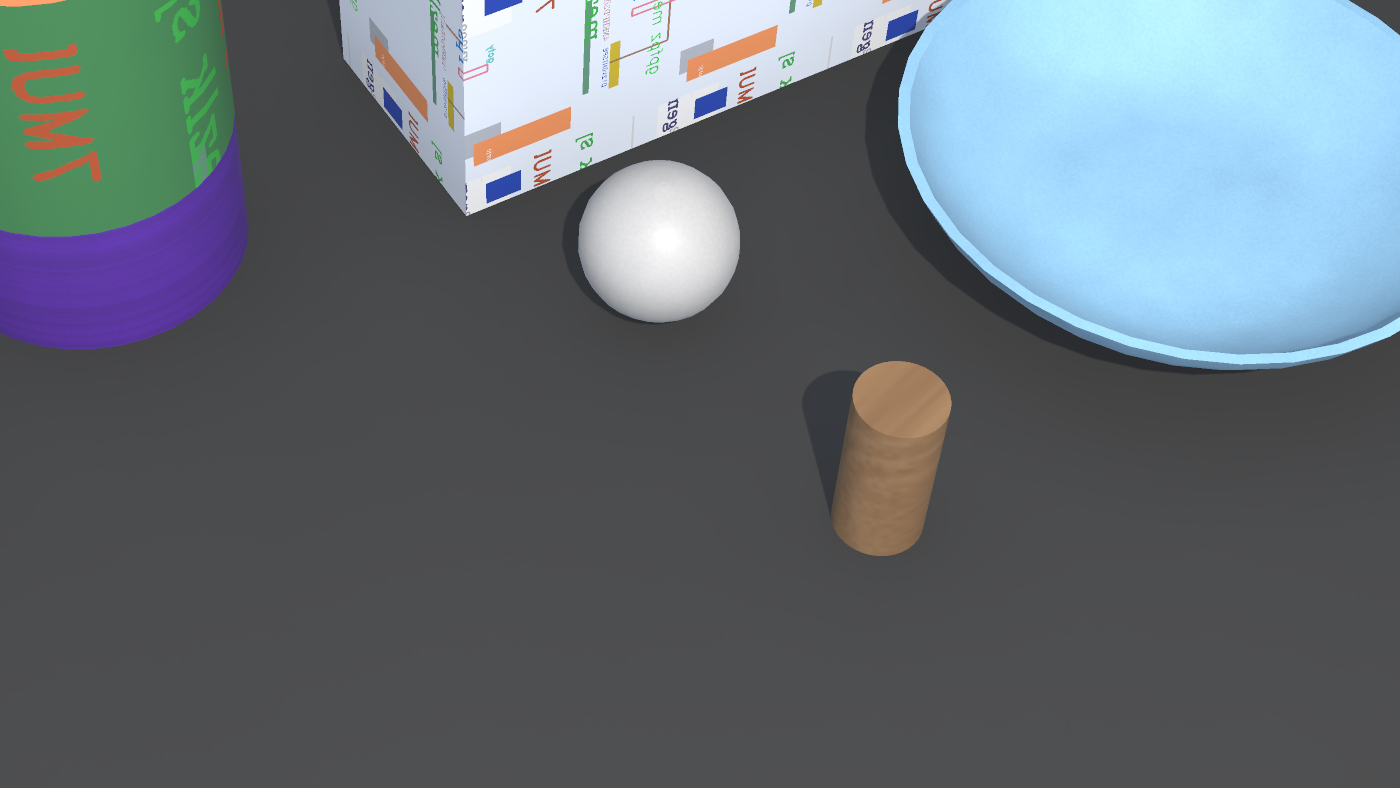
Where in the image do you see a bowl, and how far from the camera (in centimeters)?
[1169,169], 62.2 centimeters

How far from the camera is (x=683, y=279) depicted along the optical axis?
1.822 feet

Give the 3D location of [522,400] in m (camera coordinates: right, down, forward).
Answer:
(-0.043, 0.002, 0.563)

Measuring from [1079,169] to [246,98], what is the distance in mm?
223

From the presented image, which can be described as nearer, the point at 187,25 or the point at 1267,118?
the point at 187,25

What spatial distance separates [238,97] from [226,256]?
0.07 meters

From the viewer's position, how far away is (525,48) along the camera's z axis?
56.7 cm

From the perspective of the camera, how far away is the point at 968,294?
1.949 feet

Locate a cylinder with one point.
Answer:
(889, 457)

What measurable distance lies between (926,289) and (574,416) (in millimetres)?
100

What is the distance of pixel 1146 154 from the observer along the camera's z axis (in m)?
0.62

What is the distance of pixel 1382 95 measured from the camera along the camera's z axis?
621 mm

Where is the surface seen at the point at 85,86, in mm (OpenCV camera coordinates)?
(-132, -66, 501)

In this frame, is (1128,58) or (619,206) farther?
(1128,58)

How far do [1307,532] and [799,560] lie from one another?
0.401ft

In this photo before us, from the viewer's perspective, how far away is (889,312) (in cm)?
58.8

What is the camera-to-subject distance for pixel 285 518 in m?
0.54

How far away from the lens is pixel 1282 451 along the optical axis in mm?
568

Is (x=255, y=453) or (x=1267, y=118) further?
(x=1267, y=118)
